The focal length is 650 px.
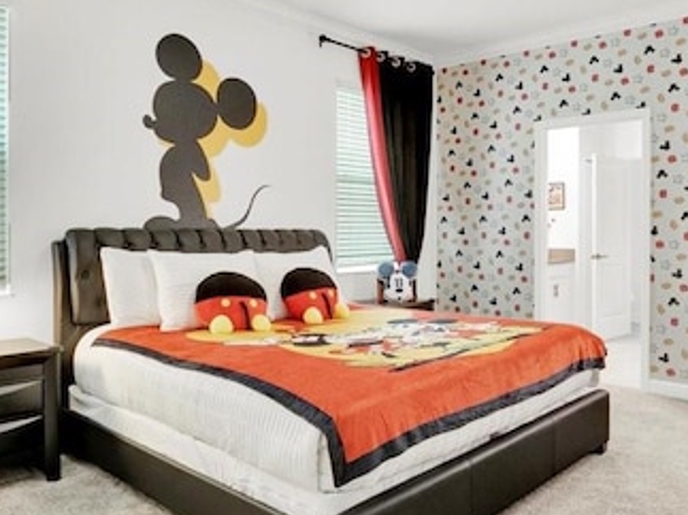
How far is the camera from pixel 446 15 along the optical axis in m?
4.82

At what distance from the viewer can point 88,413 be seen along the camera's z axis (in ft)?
10.8

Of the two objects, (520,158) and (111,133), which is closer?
(111,133)

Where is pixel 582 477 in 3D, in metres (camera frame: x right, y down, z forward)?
(1.16, 1.06, 3.10)

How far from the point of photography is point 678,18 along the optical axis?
4.40 m

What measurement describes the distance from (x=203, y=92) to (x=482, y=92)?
2.63m

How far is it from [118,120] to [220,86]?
77cm

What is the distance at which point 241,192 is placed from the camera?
14.8ft

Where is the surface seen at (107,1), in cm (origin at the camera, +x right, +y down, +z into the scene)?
(-137, -150, 380)

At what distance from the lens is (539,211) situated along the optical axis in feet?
17.6

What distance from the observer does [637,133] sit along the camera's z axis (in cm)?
698

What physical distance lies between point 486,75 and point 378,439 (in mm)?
4350

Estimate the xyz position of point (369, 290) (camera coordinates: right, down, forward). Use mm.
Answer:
(230, 273, 5501)

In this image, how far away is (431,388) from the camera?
2.35 meters

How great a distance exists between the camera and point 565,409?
3.11 meters

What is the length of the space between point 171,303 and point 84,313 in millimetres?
479

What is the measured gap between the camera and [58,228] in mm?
3657

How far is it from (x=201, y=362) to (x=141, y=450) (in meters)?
0.52

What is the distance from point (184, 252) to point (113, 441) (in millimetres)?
1257

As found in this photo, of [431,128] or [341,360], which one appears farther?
[431,128]

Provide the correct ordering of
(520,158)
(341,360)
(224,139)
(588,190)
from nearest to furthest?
(341,360)
(224,139)
(520,158)
(588,190)

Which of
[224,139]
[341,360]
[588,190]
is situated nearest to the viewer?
[341,360]

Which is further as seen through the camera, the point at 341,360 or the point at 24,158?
the point at 24,158
